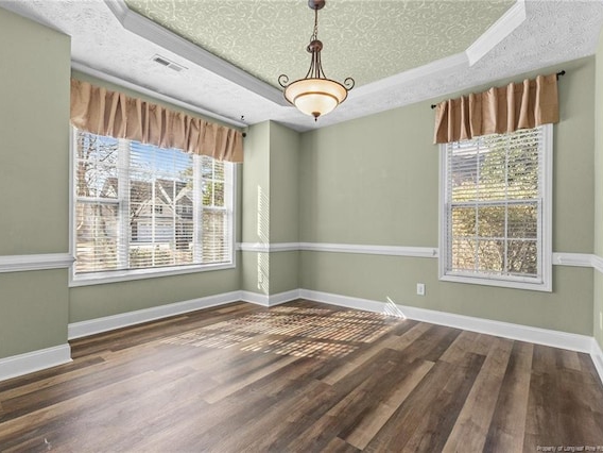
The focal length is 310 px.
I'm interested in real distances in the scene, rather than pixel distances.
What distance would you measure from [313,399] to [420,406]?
0.69 m

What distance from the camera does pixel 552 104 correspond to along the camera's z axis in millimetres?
2876

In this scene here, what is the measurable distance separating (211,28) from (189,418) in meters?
2.98

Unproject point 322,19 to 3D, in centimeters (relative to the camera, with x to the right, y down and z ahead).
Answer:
(17, -169, 253)

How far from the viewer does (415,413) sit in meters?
1.90

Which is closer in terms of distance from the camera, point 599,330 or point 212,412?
point 212,412

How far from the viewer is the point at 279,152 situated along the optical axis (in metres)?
4.70

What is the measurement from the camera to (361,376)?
236 cm

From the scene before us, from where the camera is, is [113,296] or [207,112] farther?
[207,112]

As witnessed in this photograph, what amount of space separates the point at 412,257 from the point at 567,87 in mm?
2269

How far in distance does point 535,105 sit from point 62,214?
4.41 meters

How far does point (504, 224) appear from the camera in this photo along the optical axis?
3220 millimetres

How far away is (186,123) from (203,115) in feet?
1.18

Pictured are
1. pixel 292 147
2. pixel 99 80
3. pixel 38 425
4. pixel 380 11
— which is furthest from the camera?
pixel 292 147

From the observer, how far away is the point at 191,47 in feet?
9.68

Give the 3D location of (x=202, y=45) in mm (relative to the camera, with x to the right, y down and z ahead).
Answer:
(-940, -1721, 2976)

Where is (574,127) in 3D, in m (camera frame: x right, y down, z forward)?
(2.56, -0.93, 2.82)

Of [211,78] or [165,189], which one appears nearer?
[211,78]

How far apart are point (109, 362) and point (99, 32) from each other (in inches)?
107

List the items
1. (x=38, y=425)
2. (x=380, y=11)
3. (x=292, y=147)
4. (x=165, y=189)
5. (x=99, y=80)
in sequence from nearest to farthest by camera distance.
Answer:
(x=38, y=425), (x=380, y=11), (x=99, y=80), (x=165, y=189), (x=292, y=147)

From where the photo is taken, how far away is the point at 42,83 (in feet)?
8.35

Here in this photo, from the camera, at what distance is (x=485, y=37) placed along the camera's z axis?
267 cm

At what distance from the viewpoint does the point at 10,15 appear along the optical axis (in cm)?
238
